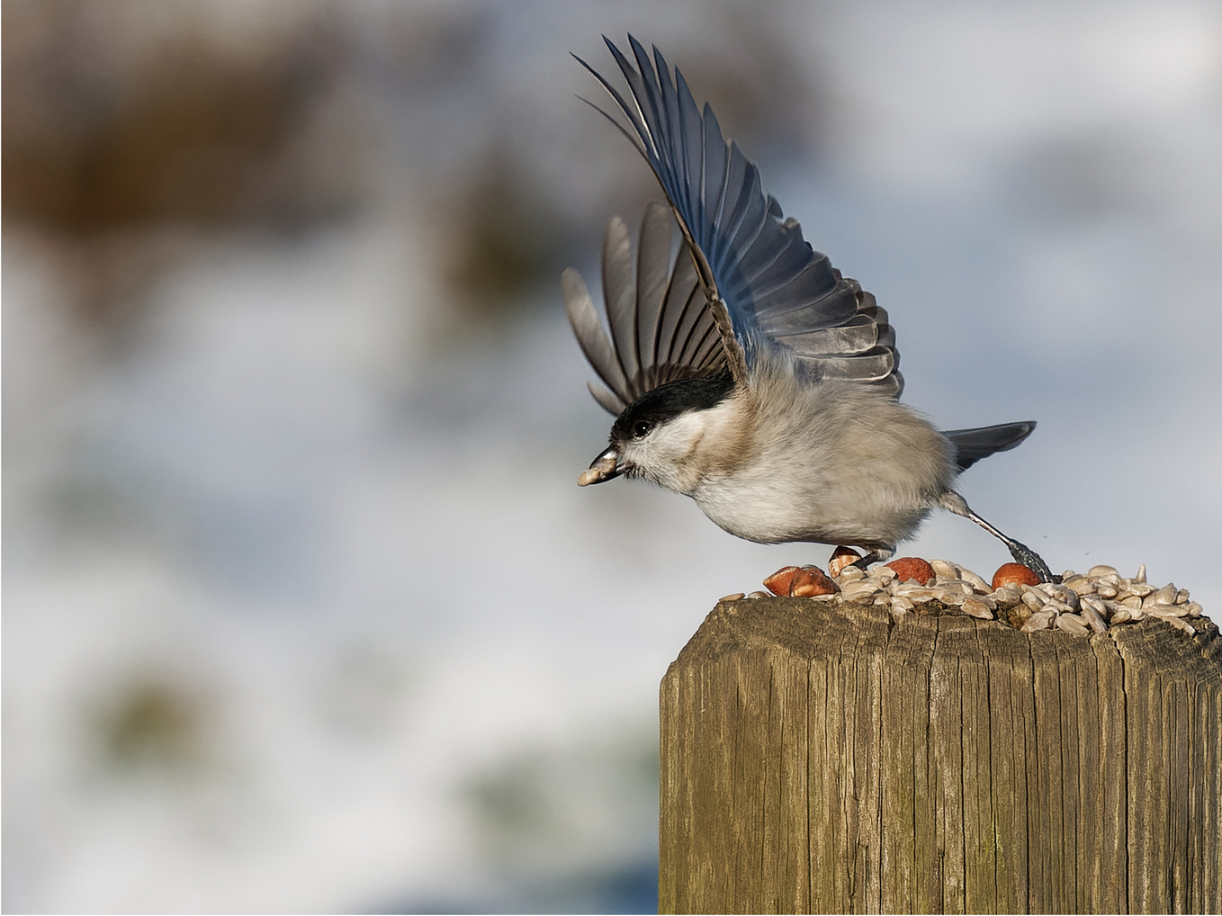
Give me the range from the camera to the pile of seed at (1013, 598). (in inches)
14.2 inches.
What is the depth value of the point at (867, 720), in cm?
32.9 centimetres.
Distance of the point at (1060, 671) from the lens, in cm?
32.8 centimetres.
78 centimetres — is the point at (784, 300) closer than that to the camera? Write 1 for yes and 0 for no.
1
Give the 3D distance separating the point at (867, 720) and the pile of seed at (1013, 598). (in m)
0.053 metres.
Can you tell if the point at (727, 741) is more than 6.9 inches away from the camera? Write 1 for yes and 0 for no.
1
